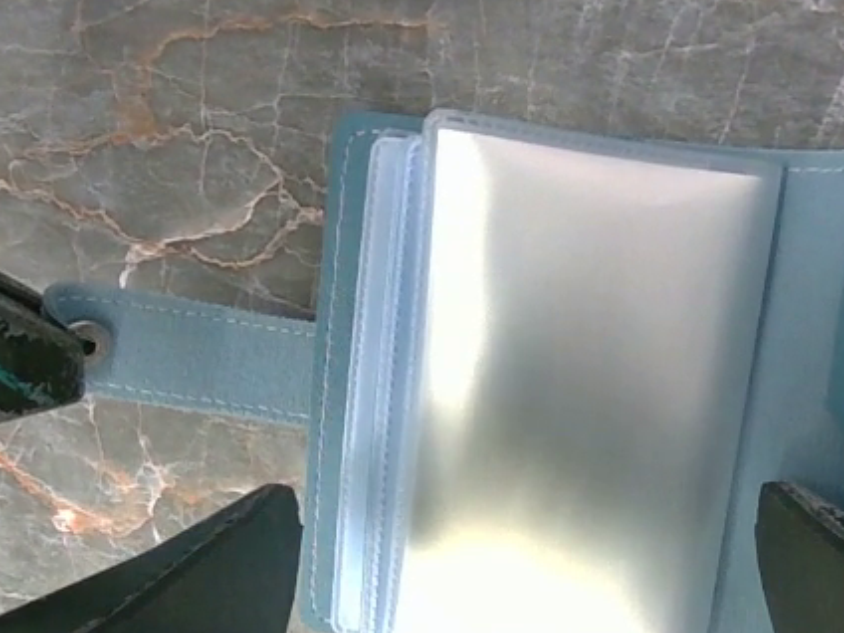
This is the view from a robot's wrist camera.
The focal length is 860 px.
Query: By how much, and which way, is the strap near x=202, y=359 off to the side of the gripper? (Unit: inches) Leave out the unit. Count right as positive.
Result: -2.6
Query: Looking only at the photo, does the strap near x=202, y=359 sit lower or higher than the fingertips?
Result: higher
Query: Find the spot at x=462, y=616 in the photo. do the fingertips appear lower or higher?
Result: higher
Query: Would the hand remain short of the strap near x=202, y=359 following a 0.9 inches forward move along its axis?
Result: yes
